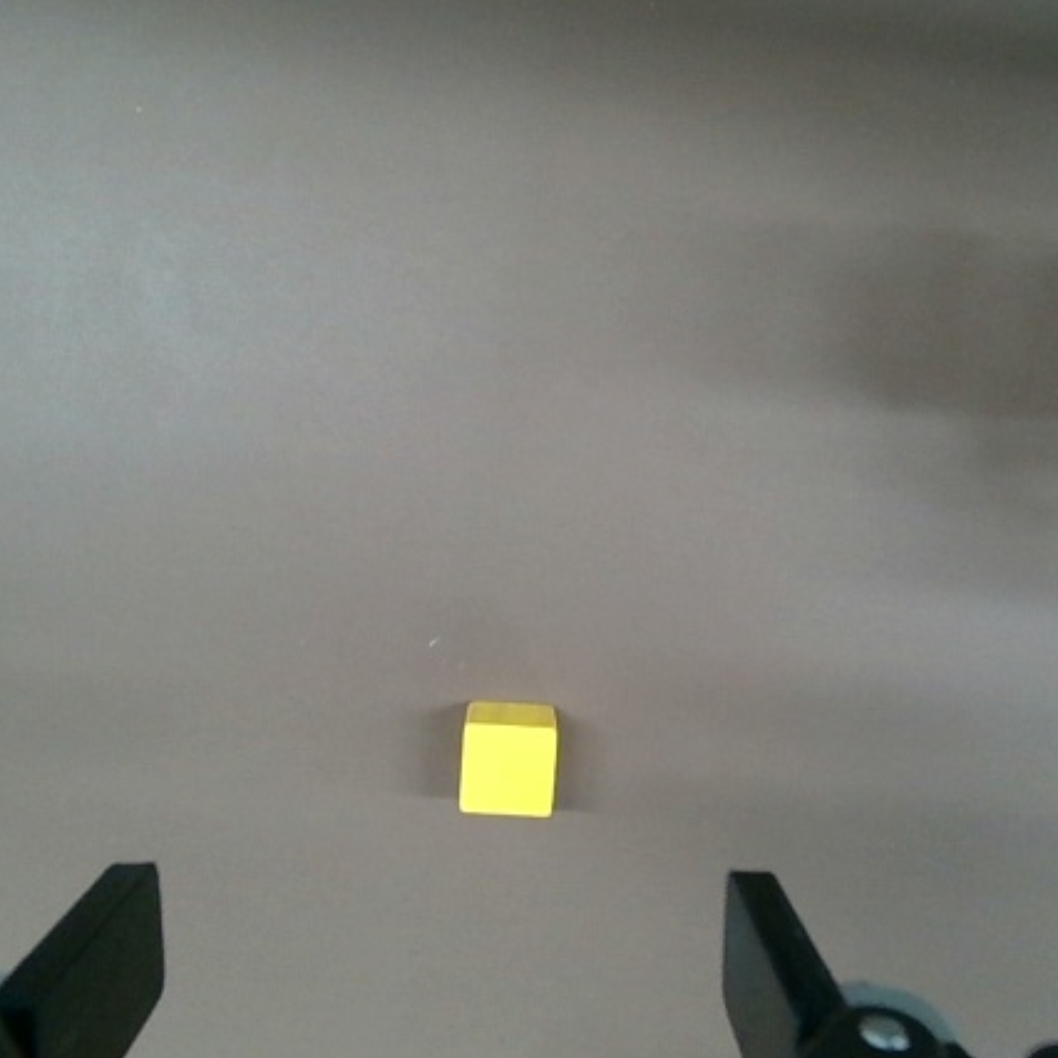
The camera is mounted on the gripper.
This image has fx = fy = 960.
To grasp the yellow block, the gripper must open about 5.0 cm.
